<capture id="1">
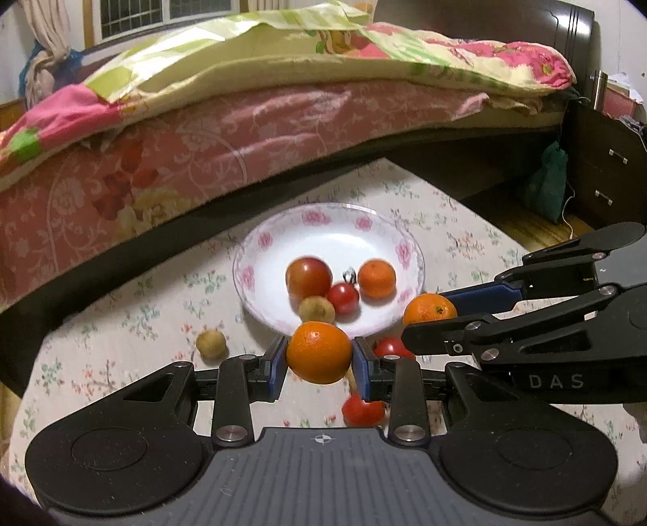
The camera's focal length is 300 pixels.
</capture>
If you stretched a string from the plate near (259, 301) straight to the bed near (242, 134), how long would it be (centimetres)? 19.0 centimetres
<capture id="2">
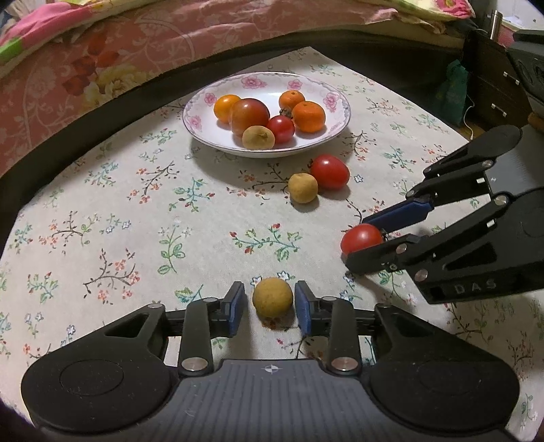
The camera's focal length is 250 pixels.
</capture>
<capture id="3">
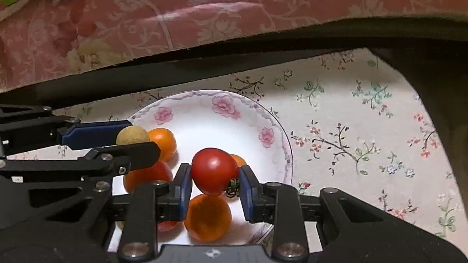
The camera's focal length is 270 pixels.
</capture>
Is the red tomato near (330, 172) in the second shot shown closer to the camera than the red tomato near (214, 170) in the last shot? No
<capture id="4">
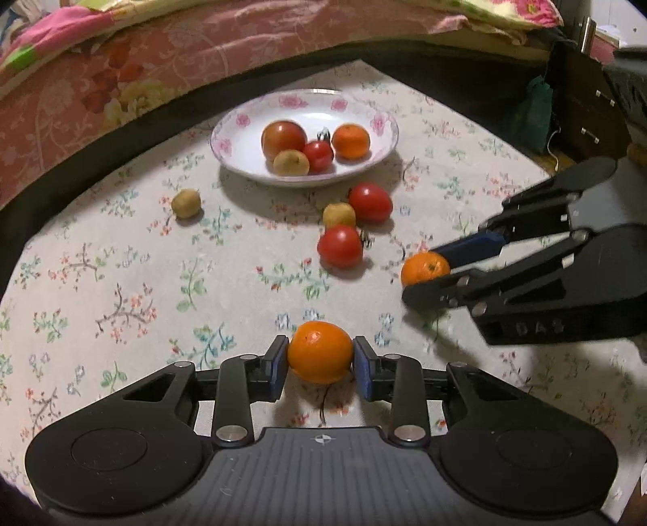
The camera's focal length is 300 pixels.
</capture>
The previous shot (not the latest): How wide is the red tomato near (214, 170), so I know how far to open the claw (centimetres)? 2.4 centimetres
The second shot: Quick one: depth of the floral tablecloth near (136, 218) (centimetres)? 20.5 centimetres
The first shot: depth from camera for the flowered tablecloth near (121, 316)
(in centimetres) 27.1 centimetres
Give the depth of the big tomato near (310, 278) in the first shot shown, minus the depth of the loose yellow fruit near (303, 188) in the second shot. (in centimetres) 5.7 centimetres
